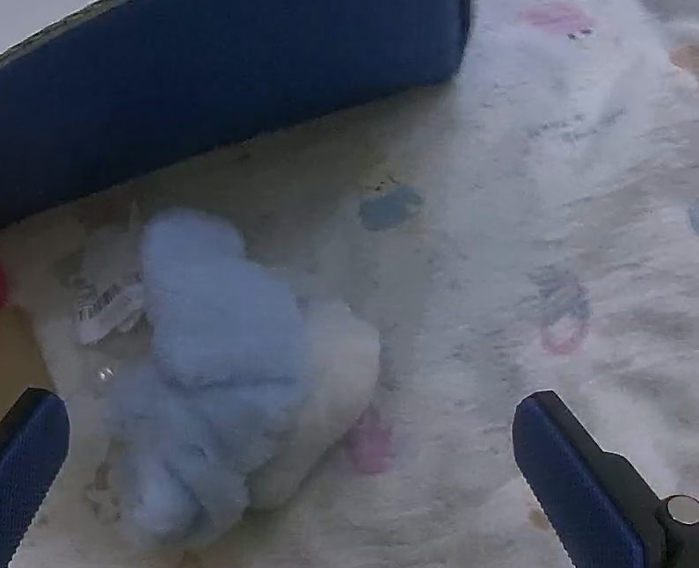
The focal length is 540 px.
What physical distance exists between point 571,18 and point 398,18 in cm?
9.9

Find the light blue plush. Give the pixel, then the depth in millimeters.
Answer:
[210,363], 124 millimeters

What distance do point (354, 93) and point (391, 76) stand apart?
14 mm

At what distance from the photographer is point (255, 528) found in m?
0.163

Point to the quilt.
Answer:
[692, 163]

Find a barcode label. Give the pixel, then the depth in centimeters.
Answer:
(105, 301), 18.0 centimeters

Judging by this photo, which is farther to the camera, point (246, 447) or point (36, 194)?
point (36, 194)

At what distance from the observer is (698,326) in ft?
0.473

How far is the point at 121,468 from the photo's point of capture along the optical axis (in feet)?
0.576

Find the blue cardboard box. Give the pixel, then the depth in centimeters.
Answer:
[210, 75], 11.0 centimeters

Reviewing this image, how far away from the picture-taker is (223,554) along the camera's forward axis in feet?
0.536

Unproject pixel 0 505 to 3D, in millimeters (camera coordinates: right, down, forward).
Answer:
(-58, 39, 73)

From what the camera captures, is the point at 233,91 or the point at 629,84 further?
the point at 629,84

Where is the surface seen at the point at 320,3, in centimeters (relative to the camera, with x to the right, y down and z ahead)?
(-0.4, -5.1, 8.8)

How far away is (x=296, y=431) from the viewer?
5.43 inches

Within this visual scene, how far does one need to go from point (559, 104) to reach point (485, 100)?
2.5 cm

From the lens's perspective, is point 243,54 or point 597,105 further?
point 597,105

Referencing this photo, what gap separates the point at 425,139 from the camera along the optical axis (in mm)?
171

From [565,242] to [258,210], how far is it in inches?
3.97

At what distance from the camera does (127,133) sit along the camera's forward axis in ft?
0.435

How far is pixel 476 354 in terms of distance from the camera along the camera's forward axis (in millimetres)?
156
